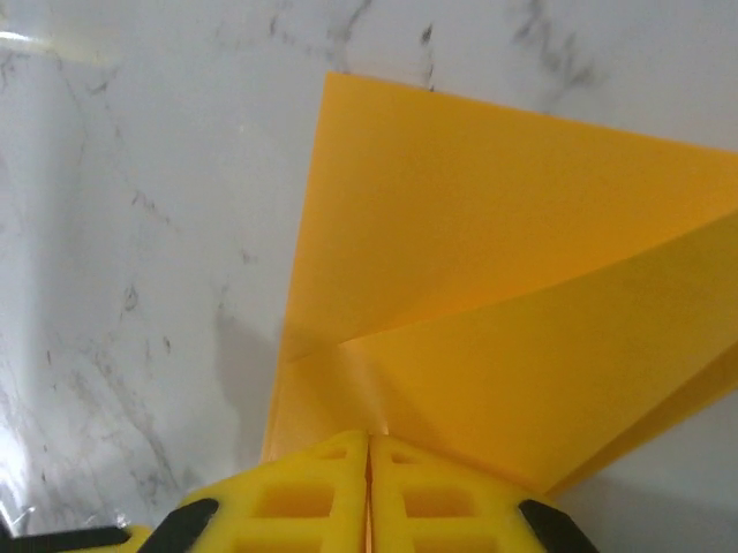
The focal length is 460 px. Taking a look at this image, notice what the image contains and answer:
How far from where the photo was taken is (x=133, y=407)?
17.3 centimetres

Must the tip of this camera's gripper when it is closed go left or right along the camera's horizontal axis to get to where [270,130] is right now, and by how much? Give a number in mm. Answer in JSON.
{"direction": "left", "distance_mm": 22}

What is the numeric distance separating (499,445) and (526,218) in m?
0.036

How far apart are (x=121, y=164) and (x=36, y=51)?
0.259ft

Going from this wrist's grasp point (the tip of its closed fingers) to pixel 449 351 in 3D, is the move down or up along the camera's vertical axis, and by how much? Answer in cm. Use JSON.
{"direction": "up", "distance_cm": 2.4}

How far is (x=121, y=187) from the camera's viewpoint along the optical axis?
0.150m

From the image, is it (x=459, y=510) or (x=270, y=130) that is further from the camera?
(x=270, y=130)

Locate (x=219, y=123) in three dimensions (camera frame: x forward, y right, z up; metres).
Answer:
(0.110, -0.036, 0.038)

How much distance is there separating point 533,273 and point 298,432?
6.9 centimetres

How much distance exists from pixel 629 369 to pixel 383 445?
0.141 ft

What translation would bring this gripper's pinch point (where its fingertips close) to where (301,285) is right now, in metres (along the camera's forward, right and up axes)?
(0.005, -0.015, 0.035)

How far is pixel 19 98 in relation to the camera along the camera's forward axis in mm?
200

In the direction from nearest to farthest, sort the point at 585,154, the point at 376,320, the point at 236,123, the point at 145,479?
the point at 585,154 < the point at 376,320 < the point at 236,123 < the point at 145,479

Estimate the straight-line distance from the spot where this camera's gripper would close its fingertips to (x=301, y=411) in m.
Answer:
0.021

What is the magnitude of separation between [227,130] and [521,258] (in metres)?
0.078

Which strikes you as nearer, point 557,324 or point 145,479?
point 557,324

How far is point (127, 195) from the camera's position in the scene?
0.484ft

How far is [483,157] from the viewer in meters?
0.067

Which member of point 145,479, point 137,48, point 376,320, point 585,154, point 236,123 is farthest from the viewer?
point 145,479

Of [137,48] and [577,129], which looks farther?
[137,48]

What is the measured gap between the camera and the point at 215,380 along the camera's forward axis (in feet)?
0.429

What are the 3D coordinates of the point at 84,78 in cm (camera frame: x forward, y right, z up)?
(15.4, -9.7, 6.9)

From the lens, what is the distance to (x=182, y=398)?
0.478ft

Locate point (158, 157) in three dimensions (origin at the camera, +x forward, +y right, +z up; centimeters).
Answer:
(13.1, -6.1, 3.6)

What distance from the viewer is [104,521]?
219 mm

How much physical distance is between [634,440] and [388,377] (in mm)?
41

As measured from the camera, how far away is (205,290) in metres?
0.126
